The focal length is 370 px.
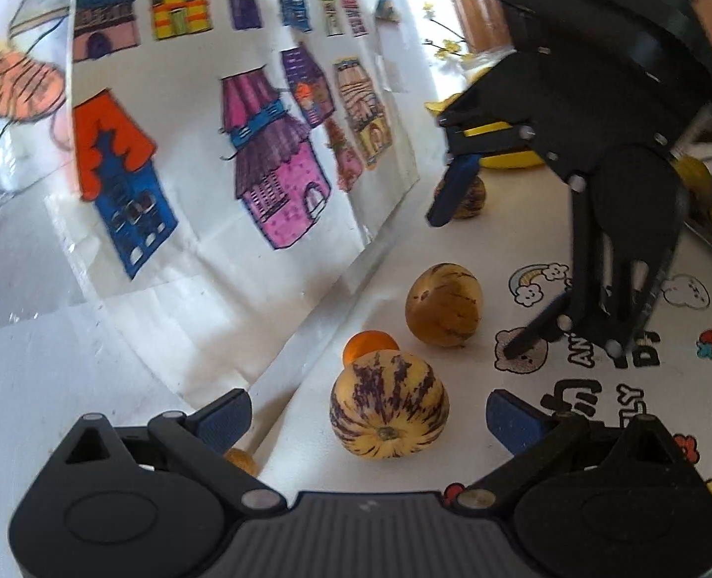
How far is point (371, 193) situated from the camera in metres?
0.304

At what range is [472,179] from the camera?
0.688 ft

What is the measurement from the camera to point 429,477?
0.147 metres

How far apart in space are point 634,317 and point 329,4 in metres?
0.334

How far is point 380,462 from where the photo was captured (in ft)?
0.531

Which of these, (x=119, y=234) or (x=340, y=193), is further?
(x=340, y=193)

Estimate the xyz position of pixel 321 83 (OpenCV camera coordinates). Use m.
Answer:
(-0.028, -0.157, 0.250)

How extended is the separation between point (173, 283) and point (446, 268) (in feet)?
0.475

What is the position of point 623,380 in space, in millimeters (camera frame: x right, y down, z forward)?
(137, 46, 149)

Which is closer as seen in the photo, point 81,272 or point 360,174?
point 81,272

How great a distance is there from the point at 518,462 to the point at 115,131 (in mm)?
182

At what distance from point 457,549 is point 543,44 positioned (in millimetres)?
197

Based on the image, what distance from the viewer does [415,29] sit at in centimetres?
44.4

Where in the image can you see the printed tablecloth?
(686, 393)

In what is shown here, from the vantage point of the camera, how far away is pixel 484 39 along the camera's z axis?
1.495ft

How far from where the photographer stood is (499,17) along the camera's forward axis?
1.401 feet

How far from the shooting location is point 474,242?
12.27 inches

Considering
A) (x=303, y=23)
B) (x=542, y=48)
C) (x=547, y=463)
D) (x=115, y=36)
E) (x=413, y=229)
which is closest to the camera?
(x=547, y=463)
